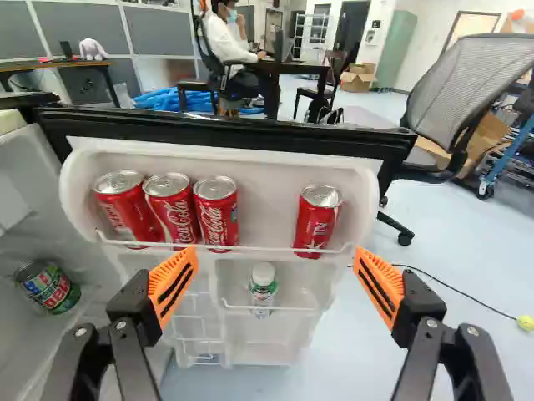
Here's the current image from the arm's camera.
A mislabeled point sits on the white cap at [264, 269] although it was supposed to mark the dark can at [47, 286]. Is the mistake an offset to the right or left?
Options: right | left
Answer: right
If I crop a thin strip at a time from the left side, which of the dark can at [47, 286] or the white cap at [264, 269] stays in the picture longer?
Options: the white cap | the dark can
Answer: the white cap
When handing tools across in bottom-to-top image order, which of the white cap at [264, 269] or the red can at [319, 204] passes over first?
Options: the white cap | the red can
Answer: the white cap
